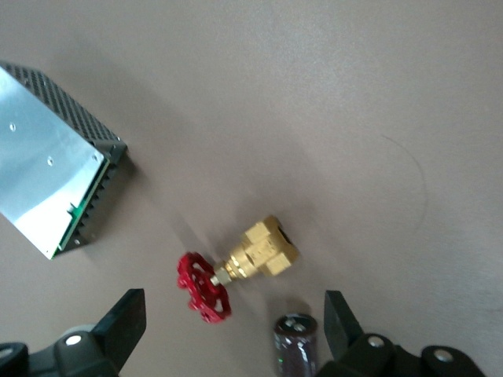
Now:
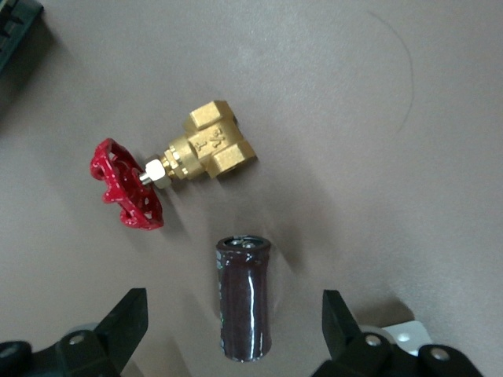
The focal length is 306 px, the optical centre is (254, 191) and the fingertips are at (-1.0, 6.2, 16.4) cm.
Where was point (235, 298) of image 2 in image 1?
[293, 372]
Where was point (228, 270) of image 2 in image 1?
[285, 351]
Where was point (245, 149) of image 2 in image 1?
[290, 253]
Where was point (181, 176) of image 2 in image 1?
[242, 277]
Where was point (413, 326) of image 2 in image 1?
out of view
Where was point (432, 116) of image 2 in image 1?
[446, 215]
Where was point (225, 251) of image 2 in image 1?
[281, 336]
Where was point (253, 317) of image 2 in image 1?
out of view
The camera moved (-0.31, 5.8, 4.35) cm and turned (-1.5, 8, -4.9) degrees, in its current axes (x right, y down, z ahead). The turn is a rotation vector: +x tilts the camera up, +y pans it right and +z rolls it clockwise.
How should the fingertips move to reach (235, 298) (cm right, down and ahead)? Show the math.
Match in image 1: (293, 372)
Lens distortion: small
Corrected for the turn = (293, 372) rotated by (1.5, -8, 4.9) degrees = (235, 361)
Disparity in y = 361 − 298 = 63 px
Pixels from centre = 361 − 191 = 170 px
Depth = (focal length × move down − pixels from centre × move ahead) / disparity = (306 × 5.8 − 170 × 4.35) / 63 = (1774.8 − 739.5) / 63 = 1035.3 / 63 = 16.4 cm
Right of the camera = (x − centre x) × depth / focal length = (235 − 254) × 16.4 / 306 = -1.0 cm
Down from the camera = (y − centre y) × depth / focal length = (298 − 191) × 16.4 / 306 = 5.7 cm
From the fingertips = (right, down, depth) − fingertips = (-1.0, 5.7, 16.4) − (-1.0, 6.2, 16.4) = (0.0, -0.5, 0.0) cm
If I closed now, would that point be between the fingertips? yes
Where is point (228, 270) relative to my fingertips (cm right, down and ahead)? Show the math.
Match in image 1: (285, 351)
Lens distortion: small
Corrected for the turn = (285, 351) rotated by (1.5, -8, 4.9) degrees = (229, 341)
Disparity in y = 341 − 270 = 71 px
Pixels from centre = 341 − 191 = 150 px
Depth = (focal length × move down − pixels from centre × move ahead) / disparity = (306 × 5.8 − 150 × 4.35) / 71 = (1774.8 − 652.5) / 71 = 1122.3 / 71 = 15.8 cm
Right of the camera = (x − centre x) × depth / focal length = (228 − 254) × 15.8 / 306 = -1.3 cm
Down from the camera = (y − centre y) × depth / focal length = (270 − 191) × 15.8 / 306 = 4.1 cm
From the fingertips = (right, down, depth) − fingertips = (-1.3, 4.1, 15.8) − (-1.0, 6.2, 16.4) = (-0.3, -2.1, -0.6) cm
If I closed now, would that point be between the fingertips? no
